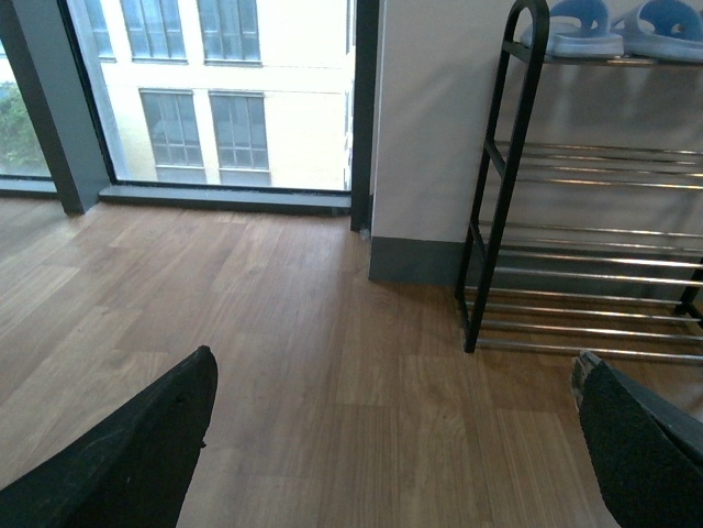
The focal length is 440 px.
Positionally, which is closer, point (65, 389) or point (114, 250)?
point (65, 389)

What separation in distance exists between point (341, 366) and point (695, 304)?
28.21 inches

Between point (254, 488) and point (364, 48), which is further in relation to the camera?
point (364, 48)

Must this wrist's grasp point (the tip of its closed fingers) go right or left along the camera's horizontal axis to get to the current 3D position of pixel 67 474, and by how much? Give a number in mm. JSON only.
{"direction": "left", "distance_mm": 49}

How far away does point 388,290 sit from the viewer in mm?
986

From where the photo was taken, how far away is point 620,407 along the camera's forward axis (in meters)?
0.081

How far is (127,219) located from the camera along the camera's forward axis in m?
1.287

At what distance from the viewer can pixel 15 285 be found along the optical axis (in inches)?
39.48

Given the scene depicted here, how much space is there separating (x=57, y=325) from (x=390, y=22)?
0.861m

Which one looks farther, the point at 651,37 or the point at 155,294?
the point at 155,294

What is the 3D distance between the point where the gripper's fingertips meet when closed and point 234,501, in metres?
0.593

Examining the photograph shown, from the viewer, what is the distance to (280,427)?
68.7 cm

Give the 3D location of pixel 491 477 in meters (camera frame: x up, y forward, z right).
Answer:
(-0.293, 0.615, 0.199)

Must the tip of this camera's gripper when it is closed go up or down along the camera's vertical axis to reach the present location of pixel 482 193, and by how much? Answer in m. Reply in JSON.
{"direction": "up", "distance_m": 0.165}

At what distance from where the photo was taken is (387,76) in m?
0.750

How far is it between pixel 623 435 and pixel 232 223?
124.2 cm

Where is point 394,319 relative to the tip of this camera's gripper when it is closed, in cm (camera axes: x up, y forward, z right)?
(-8.0, 80.0, 8.2)

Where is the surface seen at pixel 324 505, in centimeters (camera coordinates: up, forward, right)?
(-31.6, 58.6, -3.5)

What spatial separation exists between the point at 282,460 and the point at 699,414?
665 mm

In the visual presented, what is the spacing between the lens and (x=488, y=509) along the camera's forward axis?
0.577 metres

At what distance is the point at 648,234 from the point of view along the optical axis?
0.807 meters

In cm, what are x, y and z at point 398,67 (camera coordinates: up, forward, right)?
(34.3, 74.0, 8.1)

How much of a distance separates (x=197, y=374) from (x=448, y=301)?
900 mm

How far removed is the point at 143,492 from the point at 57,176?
4.986 feet

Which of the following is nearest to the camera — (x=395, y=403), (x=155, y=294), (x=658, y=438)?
(x=658, y=438)

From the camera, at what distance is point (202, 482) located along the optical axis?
0.613 m

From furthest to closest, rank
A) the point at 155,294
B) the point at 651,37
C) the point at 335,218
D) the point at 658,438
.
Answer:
the point at 335,218 → the point at 155,294 → the point at 651,37 → the point at 658,438
